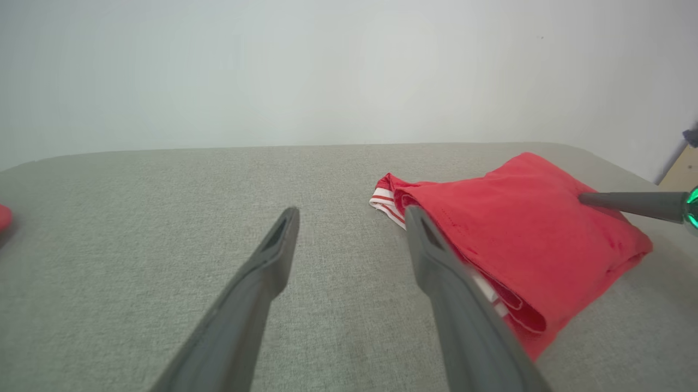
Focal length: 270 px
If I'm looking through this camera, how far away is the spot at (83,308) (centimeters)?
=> 17.0 cm
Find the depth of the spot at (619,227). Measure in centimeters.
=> 25.9 cm
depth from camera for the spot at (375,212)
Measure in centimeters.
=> 27.4 cm
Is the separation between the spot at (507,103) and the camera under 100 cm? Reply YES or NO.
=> YES
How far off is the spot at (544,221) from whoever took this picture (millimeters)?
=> 243 mm
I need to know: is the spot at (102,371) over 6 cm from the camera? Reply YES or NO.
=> YES
